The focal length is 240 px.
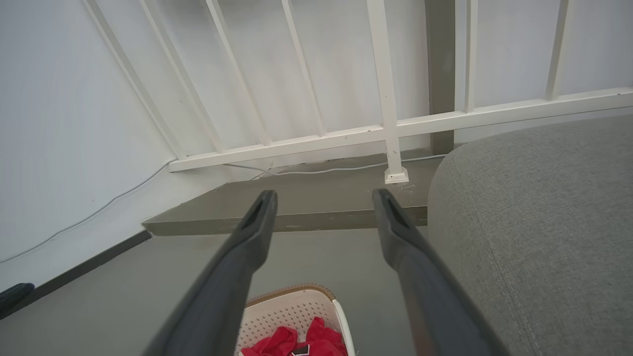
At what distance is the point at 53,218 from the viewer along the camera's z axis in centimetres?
82.5

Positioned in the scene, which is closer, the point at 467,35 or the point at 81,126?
the point at 467,35

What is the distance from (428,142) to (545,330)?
32.94 inches

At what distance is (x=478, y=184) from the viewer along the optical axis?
0.31 m

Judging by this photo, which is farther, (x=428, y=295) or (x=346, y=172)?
(x=346, y=172)

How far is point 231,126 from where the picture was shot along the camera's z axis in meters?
1.09

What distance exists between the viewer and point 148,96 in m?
0.83

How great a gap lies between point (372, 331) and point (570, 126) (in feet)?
1.58

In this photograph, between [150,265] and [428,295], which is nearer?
[428,295]

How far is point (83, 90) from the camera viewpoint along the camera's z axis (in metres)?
0.76

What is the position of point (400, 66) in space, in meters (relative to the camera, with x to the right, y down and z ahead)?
(0.288, -0.383, 0.830)

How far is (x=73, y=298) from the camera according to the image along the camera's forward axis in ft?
2.70

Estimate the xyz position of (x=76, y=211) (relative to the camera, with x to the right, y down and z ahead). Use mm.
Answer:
(-886, 127, 857)

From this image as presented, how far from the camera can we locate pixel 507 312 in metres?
0.20

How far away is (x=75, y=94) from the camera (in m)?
0.75

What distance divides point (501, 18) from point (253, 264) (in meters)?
0.95

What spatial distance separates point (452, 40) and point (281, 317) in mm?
865

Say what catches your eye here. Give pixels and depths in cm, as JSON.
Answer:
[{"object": "white railing", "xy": [391, 129], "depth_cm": 69.3}]
